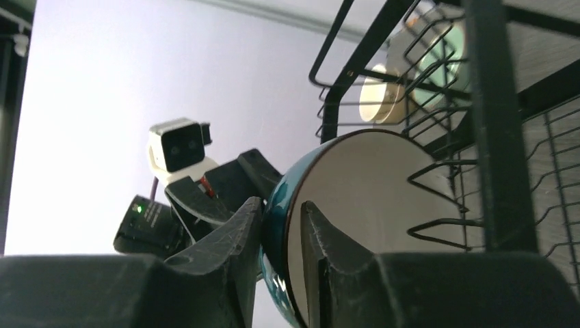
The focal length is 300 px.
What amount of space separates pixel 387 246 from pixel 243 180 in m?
0.156

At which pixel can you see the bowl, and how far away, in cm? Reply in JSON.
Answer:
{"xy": [369, 198], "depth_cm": 15.4}

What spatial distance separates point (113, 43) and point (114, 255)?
0.931 meters

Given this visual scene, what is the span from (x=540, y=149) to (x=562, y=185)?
4.8 centimetres

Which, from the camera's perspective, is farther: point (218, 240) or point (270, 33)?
point (270, 33)

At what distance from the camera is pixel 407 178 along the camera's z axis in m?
0.156

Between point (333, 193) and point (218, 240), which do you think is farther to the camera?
point (333, 193)

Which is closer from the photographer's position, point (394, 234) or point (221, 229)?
point (221, 229)

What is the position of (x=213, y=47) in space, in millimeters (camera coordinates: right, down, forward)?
(-200, -332, 813)

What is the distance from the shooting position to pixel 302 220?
12.4 centimetres

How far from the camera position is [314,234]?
0.095m

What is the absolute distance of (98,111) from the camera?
2.599 ft

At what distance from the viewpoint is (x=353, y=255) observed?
0.076m

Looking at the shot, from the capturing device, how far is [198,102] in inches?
32.42

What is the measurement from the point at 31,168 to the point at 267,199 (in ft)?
2.776

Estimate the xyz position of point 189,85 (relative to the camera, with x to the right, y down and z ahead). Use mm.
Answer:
(-269, -227, 816)

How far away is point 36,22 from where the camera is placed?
0.751 m

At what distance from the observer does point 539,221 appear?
0.314 meters
